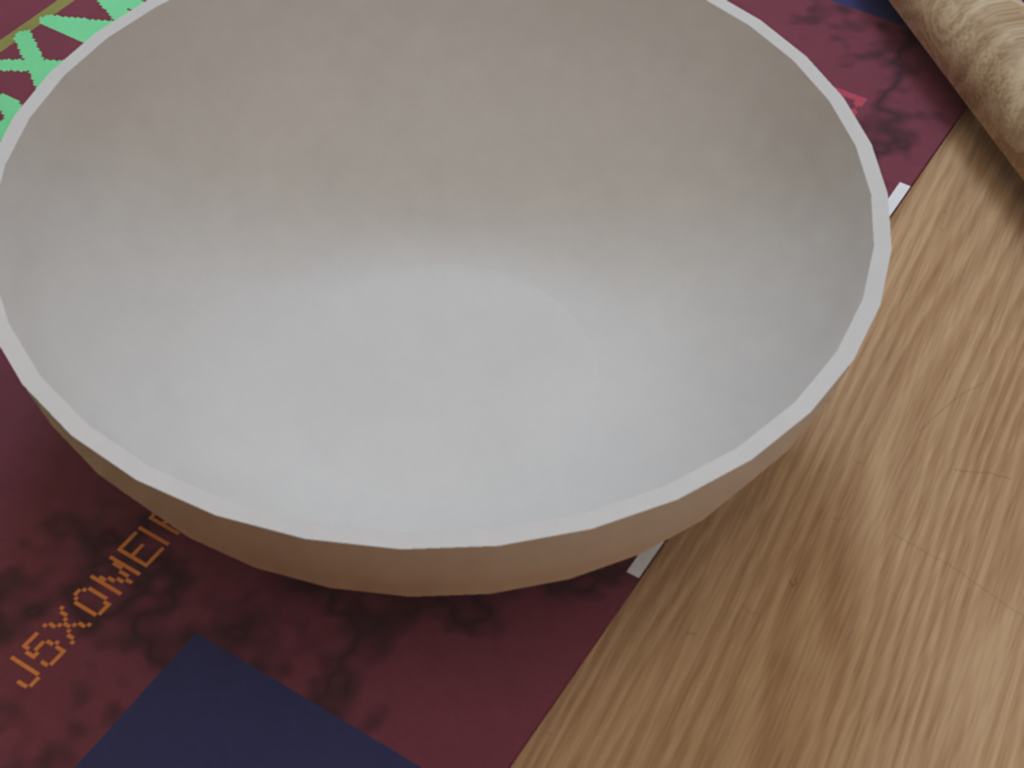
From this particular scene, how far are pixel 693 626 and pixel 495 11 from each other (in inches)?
5.57

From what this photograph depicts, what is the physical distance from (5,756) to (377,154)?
0.151 metres

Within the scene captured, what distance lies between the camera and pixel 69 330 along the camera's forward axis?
281 mm

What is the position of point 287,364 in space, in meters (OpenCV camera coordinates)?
(-0.046, -0.004, 0.314)

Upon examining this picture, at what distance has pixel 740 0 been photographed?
409mm

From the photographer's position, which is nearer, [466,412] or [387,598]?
[387,598]

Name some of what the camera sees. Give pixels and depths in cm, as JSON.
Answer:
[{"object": "bowl", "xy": [436, 275], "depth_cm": 33.2}]

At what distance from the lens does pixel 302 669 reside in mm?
271

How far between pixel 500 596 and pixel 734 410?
0.056 meters

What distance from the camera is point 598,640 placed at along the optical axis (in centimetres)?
27.8

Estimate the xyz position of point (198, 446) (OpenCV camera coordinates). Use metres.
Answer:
(-0.059, 0.012, 0.289)

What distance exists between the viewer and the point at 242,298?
322 mm

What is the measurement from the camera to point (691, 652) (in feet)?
0.908

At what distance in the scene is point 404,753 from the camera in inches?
10.26

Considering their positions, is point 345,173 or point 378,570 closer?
point 378,570

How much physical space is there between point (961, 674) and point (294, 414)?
0.446ft

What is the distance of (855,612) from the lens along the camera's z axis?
0.283 m
